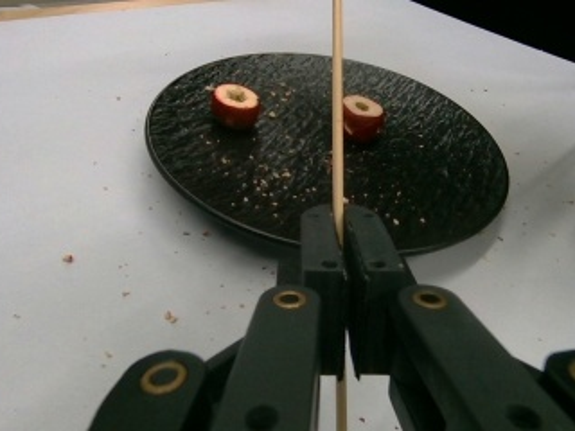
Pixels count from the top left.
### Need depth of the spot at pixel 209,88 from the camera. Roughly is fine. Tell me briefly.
26 cm.

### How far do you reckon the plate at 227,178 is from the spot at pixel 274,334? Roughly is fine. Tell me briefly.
Looks like 14 cm.

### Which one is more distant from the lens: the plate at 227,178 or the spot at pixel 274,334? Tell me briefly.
The plate at 227,178 is the farther one.

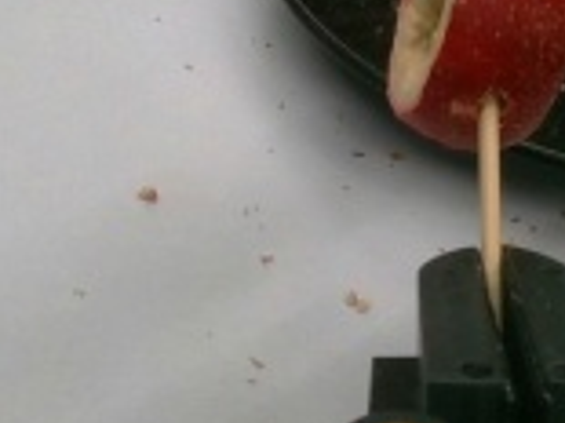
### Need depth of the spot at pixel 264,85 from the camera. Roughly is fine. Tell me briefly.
21 cm.

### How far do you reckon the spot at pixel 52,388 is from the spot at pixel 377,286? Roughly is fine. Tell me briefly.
Looks like 7 cm.

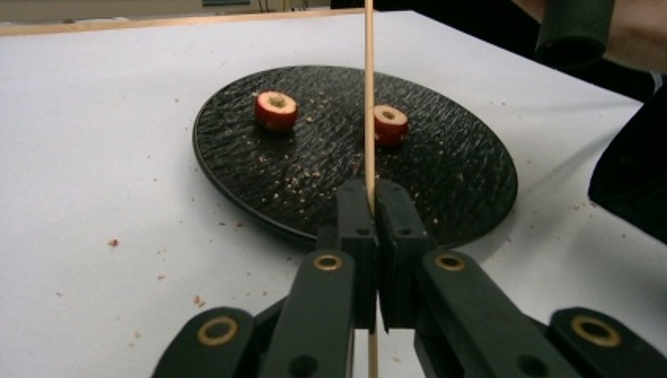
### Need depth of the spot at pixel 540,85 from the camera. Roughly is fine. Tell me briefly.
41 cm.

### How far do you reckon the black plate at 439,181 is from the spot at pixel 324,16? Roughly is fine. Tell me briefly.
Looks like 40 cm.

